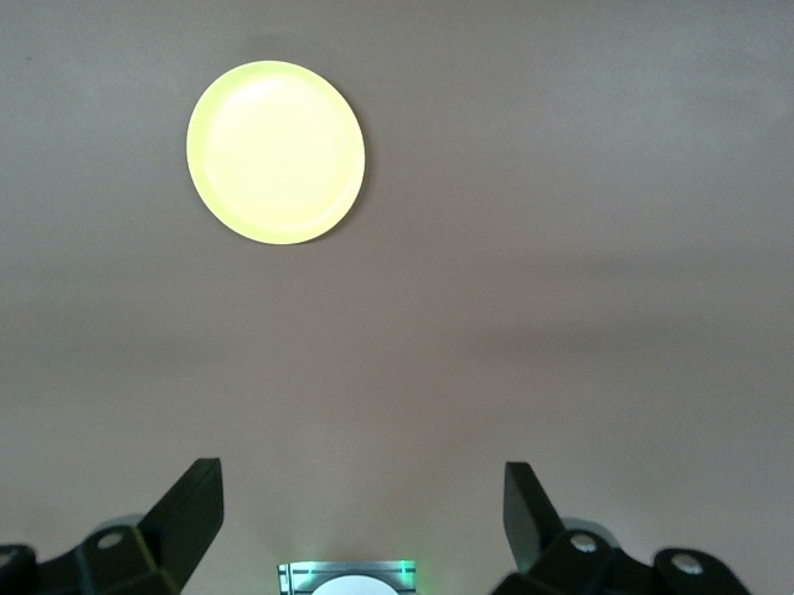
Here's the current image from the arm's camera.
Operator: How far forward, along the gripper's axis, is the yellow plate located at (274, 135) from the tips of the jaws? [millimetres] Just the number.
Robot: 367
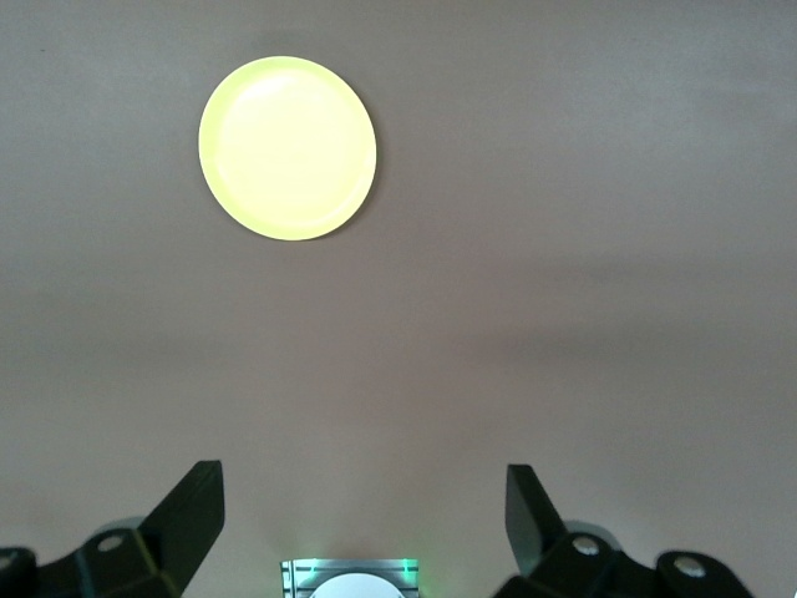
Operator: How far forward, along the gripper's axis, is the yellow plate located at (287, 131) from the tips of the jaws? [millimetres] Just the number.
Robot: 371
